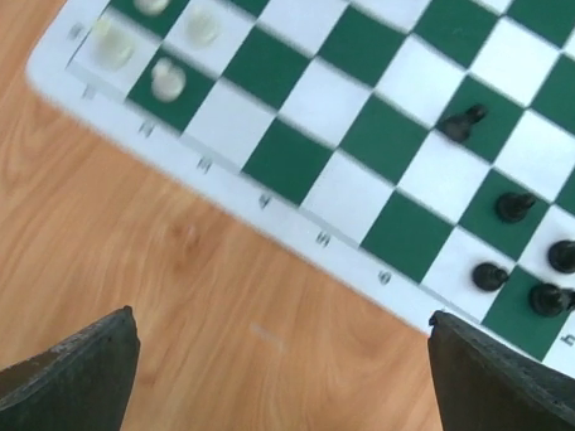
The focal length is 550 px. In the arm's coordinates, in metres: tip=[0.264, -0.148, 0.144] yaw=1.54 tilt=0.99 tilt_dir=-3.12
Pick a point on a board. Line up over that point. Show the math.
Board: pixel (370, 40)
Going straight down, the gripper lands at: (300, 319)
Gap right in the picture ≈ 0.035 m
Gap up in the picture ≈ 0.149 m
Picture right, in the arm's axes = (cos(yaw), sin(yaw)) = (cos(1.54), sin(1.54)) = (0.031, 1.000)
Picture up, in the arm's axes = (-sin(yaw), cos(yaw)) = (-1.000, 0.031)
Move = gap right * picture right + gap up * picture up = 0.035 * (0.031, 1.000) + 0.149 * (-1.000, 0.031) = (-0.148, 0.040) m
New position = tip + move = (0.264, -0.148) + (-0.148, 0.040) = (0.116, -0.108) m
Distance to move = sqrt((-0.148)^2 + 0.040^2) = 0.153 m
Lined up already (within 0.02 m)? 0.153 >= 0.02, so no
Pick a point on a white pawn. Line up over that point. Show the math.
White pawn: pixel (169, 77)
Going straight down, the gripper lands at: (300, 319)
Gap right in the picture ≈ -0.068 m
Gap up in the picture ≈ 0.123 m
Picture right, in the arm's axes = (cos(yaw), sin(yaw)) = (cos(1.54), sin(1.54)) = (0.031, 1.000)
Picture up, in the arm's axes = (-sin(yaw), cos(yaw)) = (-1.000, 0.031)
Move = gap right * picture right + gap up * picture up = -0.068 * (0.031, 1.000) + 0.123 * (-1.000, 0.031) = (-0.125, -0.064) m
New position = tip + move = (0.264, -0.148) + (-0.125, -0.064) = (0.139, -0.212) m
Distance to move = sqrt((-0.125)^2 + (-0.064)^2) = 0.140 m
Lined up already (within 0.02 m)? 0.140 >= 0.02, so no
